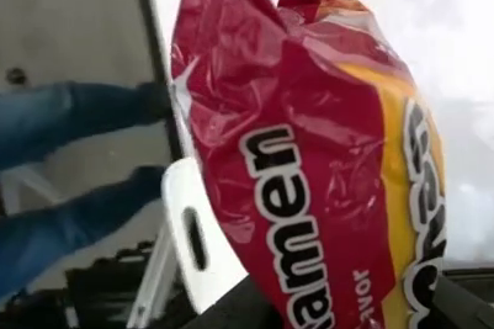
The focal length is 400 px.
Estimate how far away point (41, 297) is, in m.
0.517
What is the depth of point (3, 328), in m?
0.460
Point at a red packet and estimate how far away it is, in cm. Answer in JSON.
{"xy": [322, 212], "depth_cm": 6.3}
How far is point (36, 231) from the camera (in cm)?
88.6
